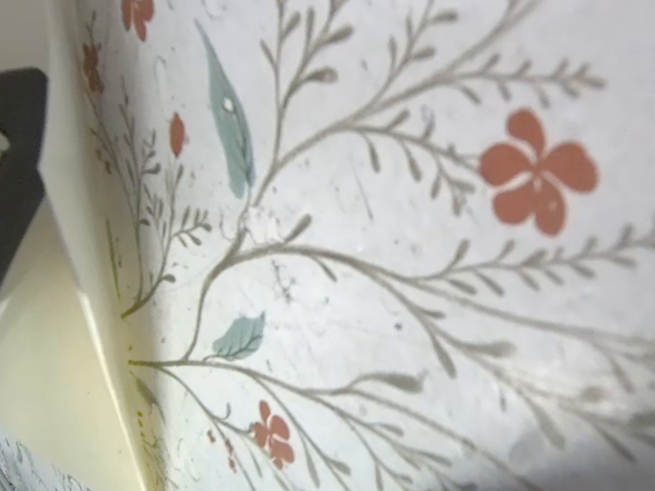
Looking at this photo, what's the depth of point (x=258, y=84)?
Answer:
Close to 10.3 cm.
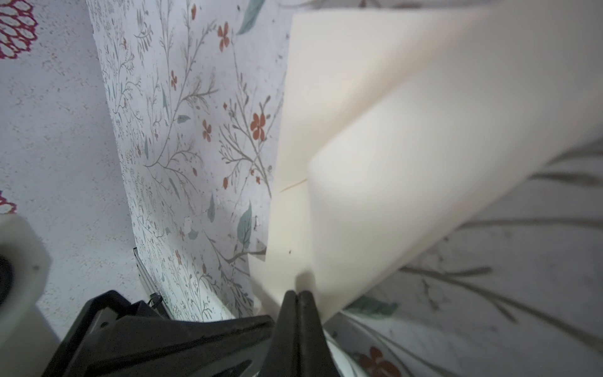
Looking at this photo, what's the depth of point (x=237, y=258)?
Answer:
Close to 14.2 cm.
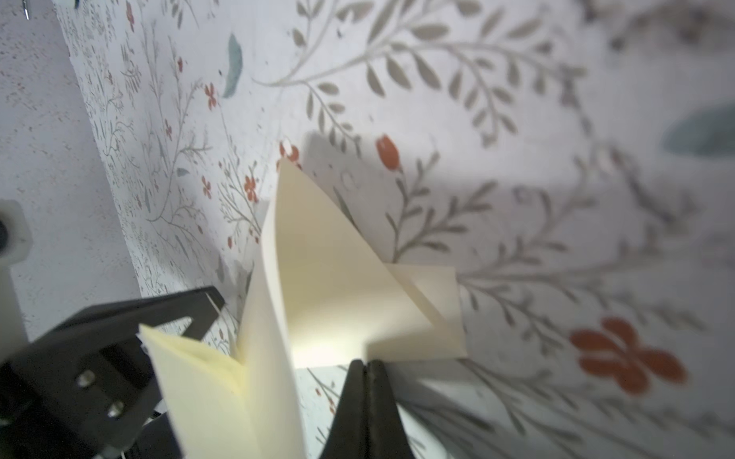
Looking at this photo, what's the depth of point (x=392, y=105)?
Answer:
Close to 6.8 cm.
